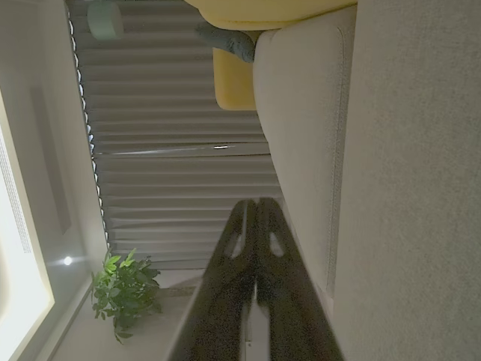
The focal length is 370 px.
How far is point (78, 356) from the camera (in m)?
3.33
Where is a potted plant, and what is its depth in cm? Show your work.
Position in the image: (122, 290)
Endpoints: (103, 263), (146, 316)
Span in the image = sqrt((146 - 103)**2 + (316 - 263)**2) = 68 px
Actual span ~ 68.6 cm
Depth = focal length * actual span / span in the image = 370 * 68.6 / 68 = 373.3 cm
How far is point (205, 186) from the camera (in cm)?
411.2
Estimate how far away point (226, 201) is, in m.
4.13
